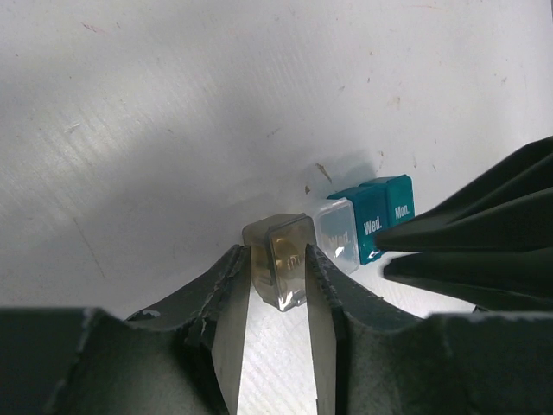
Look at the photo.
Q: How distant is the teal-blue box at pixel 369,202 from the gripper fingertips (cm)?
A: 6.2 cm.
